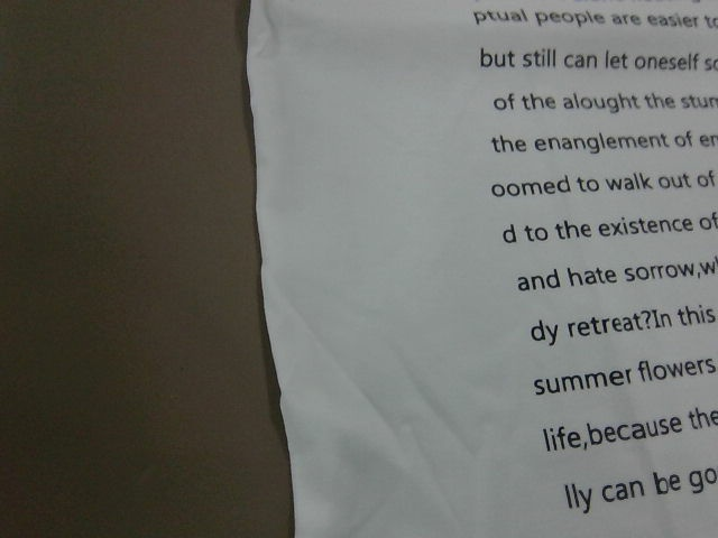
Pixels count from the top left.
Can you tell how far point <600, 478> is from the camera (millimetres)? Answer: 212 mm
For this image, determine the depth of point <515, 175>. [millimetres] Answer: 241 mm
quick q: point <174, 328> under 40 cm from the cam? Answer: Yes
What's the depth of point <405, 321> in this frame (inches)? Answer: 8.5 in
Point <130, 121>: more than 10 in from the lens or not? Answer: No
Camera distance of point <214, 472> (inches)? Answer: 7.5 in
